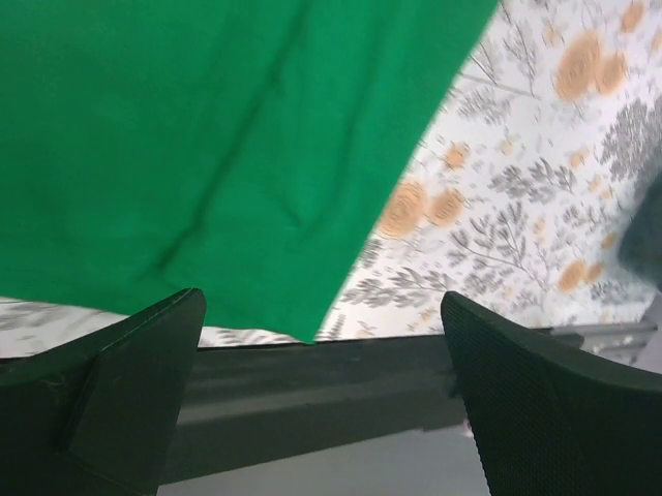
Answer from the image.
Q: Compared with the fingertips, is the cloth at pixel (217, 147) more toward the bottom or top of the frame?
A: top
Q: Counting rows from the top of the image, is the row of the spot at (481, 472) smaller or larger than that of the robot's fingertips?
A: larger
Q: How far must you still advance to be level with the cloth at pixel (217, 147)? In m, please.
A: 0.092
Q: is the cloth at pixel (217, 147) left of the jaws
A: yep
